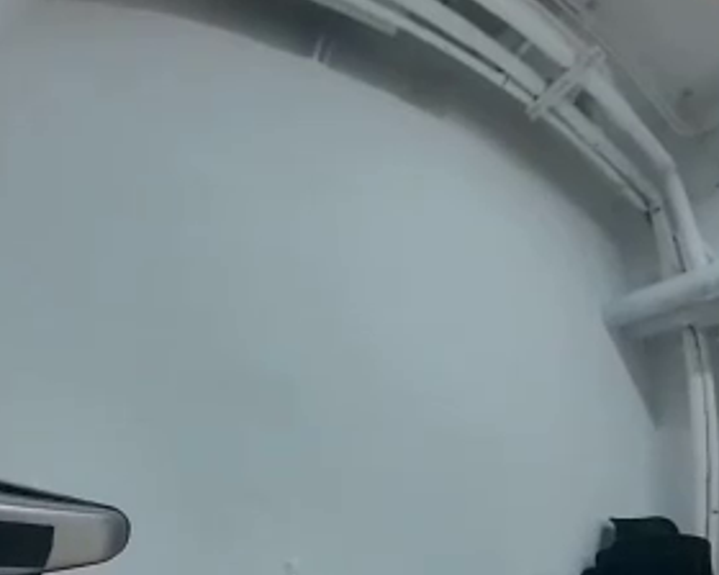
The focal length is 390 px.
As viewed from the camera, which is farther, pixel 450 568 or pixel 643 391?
pixel 643 391

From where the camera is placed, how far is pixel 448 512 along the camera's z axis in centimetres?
99.6

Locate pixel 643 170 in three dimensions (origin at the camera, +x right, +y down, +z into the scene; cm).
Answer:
(152.1, -70.9, 190.8)

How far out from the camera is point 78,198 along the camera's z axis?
878 millimetres

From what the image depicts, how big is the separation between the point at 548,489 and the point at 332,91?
1.71 metres

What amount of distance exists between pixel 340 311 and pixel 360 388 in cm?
22.7

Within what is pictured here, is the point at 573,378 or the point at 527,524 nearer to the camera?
the point at 527,524

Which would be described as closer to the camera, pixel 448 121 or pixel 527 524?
pixel 527 524

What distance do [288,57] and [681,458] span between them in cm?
256.8

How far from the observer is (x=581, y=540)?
1.22 metres

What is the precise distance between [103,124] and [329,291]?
82.3 centimetres

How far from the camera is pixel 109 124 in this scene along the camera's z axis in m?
1.01

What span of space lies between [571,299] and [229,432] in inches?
63.31

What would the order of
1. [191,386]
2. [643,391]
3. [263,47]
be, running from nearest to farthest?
[191,386], [263,47], [643,391]

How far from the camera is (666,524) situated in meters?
1.18

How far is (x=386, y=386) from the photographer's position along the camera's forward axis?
107.1cm

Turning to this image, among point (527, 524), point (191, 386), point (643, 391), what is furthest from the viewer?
point (643, 391)

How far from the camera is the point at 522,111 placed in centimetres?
223.2

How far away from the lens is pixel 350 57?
1.65 metres

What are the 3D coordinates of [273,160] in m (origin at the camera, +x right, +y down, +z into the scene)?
(-0.263, -0.405, 1.219)

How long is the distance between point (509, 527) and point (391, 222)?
43.80 inches

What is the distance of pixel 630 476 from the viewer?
59.56 inches

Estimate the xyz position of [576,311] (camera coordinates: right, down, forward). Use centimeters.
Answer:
(101.6, 7.5, 170.9)
